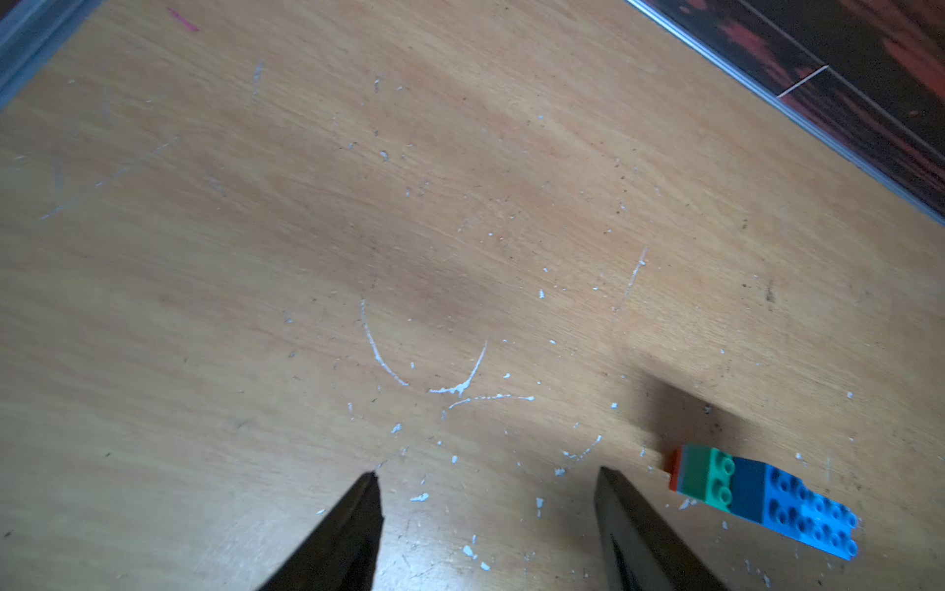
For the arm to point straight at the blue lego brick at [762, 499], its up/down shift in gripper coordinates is 111mm down.
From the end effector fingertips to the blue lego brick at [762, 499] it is 219mm.
